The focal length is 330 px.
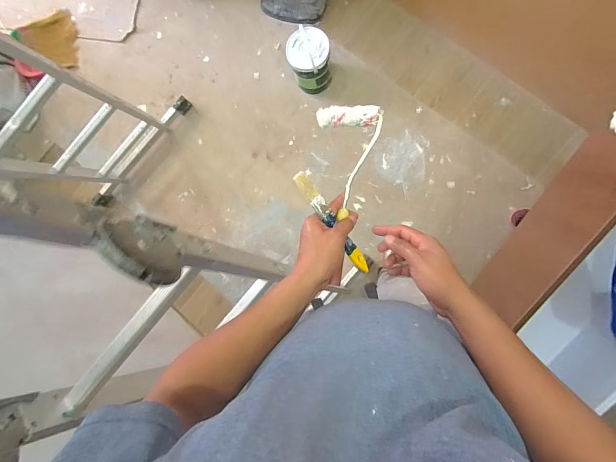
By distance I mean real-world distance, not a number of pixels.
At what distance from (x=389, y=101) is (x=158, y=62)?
3.856 ft

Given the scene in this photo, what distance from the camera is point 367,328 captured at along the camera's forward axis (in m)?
0.359

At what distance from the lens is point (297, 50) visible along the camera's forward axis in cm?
131.2

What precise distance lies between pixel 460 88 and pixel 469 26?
26.7 centimetres

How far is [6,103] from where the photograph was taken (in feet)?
5.405

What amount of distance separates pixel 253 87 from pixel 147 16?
71.7 cm

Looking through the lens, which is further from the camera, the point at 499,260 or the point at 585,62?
the point at 585,62

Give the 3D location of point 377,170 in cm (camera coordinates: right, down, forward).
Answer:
(30.9, -26.8, 144.9)

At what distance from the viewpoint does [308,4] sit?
4.841 feet

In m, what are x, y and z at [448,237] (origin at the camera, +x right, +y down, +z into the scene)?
(0.595, 0.026, 1.386)

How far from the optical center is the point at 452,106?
1.431m

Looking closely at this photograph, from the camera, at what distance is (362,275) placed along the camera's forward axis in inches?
54.84

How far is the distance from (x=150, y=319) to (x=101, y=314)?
802mm

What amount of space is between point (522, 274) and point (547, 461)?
572 mm

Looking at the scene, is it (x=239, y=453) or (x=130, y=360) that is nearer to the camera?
(x=239, y=453)

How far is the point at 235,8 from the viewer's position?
5.315ft

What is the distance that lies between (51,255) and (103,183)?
615mm

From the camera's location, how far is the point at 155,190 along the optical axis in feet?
5.279

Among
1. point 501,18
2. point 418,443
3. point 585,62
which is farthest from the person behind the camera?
point 501,18

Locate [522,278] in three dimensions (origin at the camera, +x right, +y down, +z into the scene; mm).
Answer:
(522, 115, 795)

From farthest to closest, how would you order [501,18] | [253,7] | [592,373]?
[253,7] > [501,18] > [592,373]

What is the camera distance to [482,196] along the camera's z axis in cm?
136.3

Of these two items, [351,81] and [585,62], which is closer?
[585,62]
